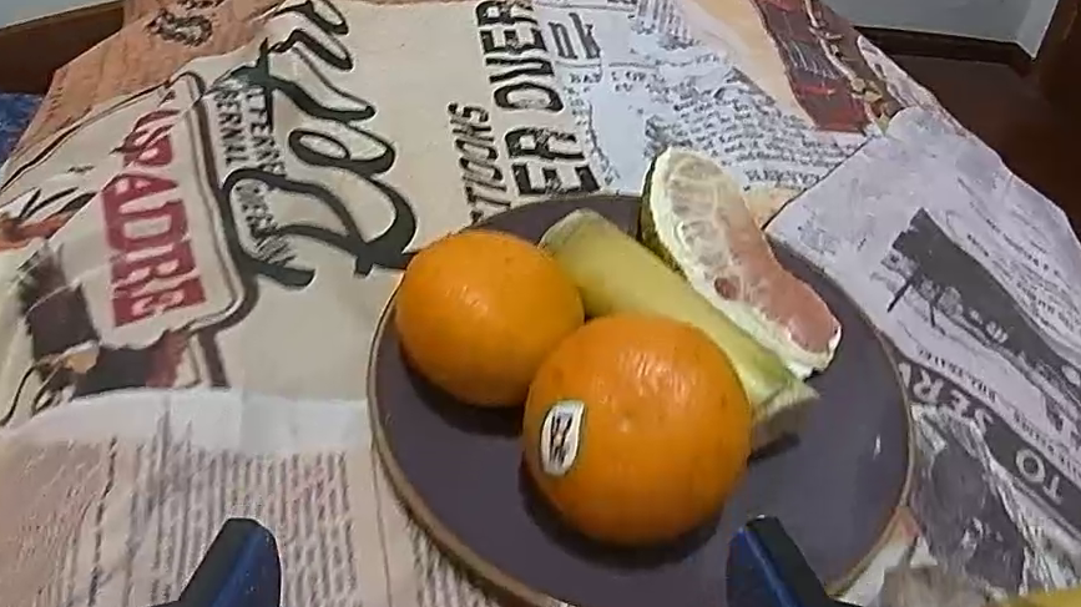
Query: Planning a pinch grasp: is the big orange at 640,425 narrower than the 2.6 cm finger gap? Answer in JSON.
Result: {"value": false}
Query: Which of the two, the big orange at 640,425 or the dark plate, is further from the camera? Answer in JSON.
Result: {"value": "dark plate"}
